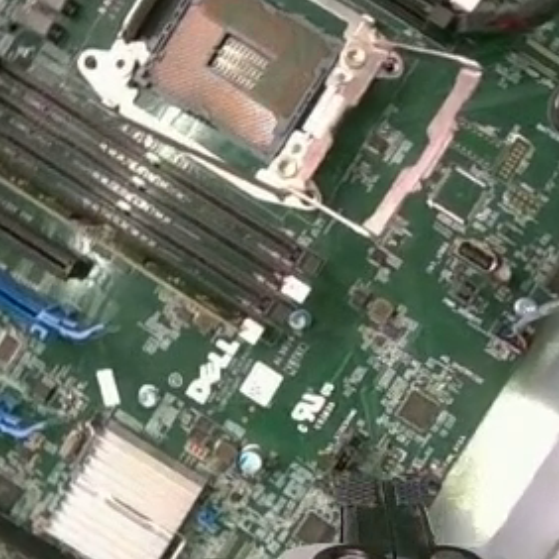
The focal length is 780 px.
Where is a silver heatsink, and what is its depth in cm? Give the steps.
Position in the image: (131, 496)
Edge pixels: (76, 478), (175, 533)
Apparent span = √((175 - 76)² + (533 - 478)²) = 113 px
Physical span ≈ 4.1 cm
Depth = focal length × physical span / apparent span = 780 × 4.1 / 113 = 28.3 cm
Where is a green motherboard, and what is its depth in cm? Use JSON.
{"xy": [258, 207], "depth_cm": 28.4}
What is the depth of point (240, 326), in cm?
26.6
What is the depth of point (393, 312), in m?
0.282
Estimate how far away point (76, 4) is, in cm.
28.4
